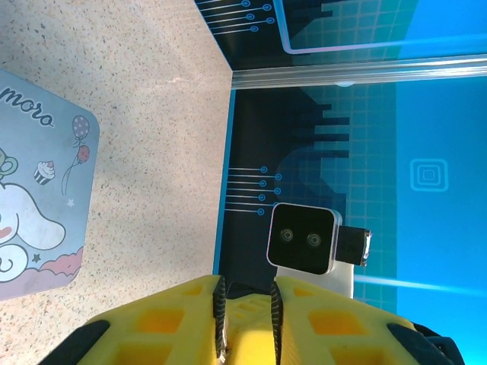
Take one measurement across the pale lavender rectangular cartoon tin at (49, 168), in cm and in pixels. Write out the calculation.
Real size ≈ 12.8 cm
Edge pixels: (49, 93), (49, 288)
Apparent size = 288 - 93 = 195 px
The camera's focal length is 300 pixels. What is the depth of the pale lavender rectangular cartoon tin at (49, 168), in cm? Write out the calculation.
Distance from the camera = focal length * real size / apparent size = 300 * 12.8 / 195 = 19.7 cm
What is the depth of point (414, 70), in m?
0.710
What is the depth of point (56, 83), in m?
0.279
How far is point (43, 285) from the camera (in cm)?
19.1
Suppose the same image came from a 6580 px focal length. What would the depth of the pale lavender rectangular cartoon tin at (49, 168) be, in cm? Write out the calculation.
Distance from the camera = focal length * real size / apparent size = 6580 * 12.8 / 195 = 431.9 cm
